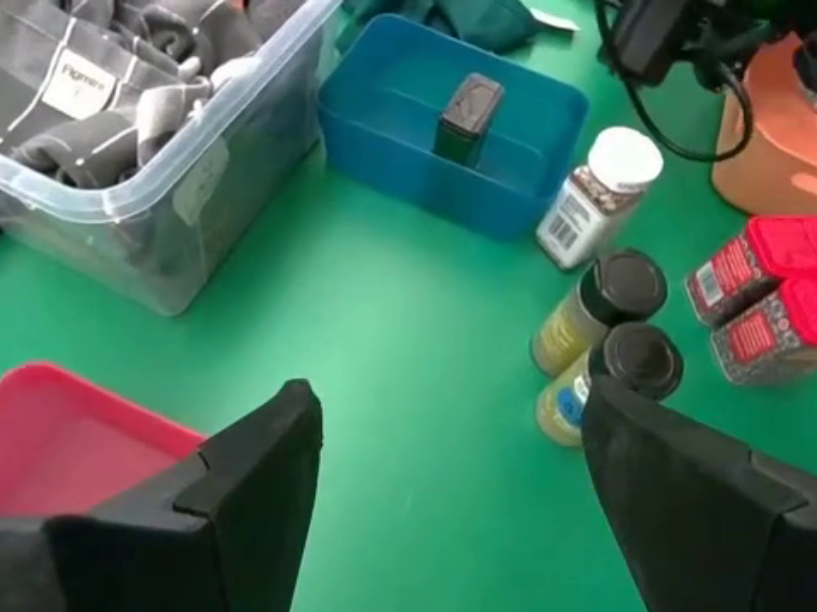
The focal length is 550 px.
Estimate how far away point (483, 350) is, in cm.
39.5
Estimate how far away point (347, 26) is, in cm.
49.4
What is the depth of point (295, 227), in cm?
42.0
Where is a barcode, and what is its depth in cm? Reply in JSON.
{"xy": [706, 273], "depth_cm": 41.6}
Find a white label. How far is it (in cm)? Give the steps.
Location: (77, 94)
Endpoints: (66, 112), (91, 62)
Size in the image = √((91 - 66)² + (112 - 62)²) = 56 px
True size ≈ 2.8 cm
Distance = focal length · true size / size in the image = 550 · 2.8 / 56 = 27.5 cm
